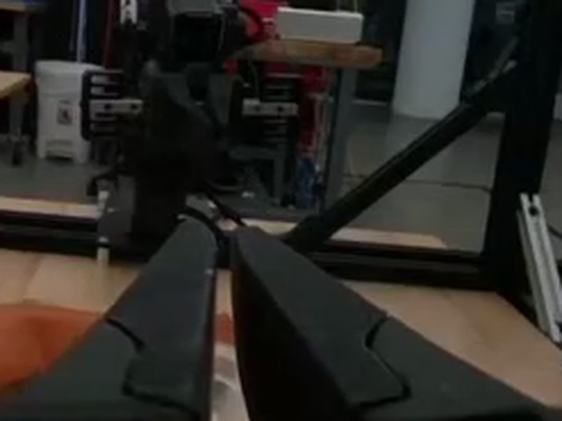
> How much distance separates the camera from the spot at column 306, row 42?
252.7 centimeters.
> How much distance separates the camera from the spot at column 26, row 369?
38.6 centimeters.
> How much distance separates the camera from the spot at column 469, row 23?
526.7 centimeters.
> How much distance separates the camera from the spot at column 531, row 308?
78.6 centimeters.
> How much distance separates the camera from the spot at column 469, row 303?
78.9 centimeters.
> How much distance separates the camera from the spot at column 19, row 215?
80.0 centimeters.
